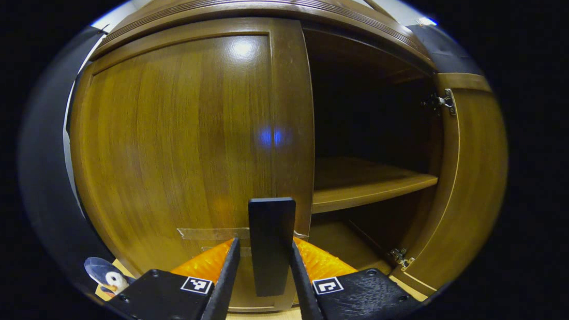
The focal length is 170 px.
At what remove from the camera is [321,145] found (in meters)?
0.41

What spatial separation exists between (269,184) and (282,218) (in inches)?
1.20

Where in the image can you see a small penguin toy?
(107, 279)

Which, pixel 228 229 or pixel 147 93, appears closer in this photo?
pixel 147 93

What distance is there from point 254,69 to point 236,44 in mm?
31

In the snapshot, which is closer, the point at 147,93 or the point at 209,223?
the point at 147,93

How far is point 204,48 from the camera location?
0.09m

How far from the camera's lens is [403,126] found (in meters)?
0.27

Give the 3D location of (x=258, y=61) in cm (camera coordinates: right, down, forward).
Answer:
(-1.7, -8.2, 9.9)

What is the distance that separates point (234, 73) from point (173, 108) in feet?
0.17

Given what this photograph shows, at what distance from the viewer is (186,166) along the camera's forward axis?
101 millimetres

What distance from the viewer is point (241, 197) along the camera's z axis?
0.382ft

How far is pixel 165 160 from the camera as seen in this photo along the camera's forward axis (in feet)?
0.32

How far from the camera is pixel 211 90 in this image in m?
0.10

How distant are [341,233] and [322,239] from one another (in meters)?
0.07

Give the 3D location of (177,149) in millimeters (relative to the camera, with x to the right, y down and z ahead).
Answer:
(-73, -9, 97)

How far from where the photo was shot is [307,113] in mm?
115
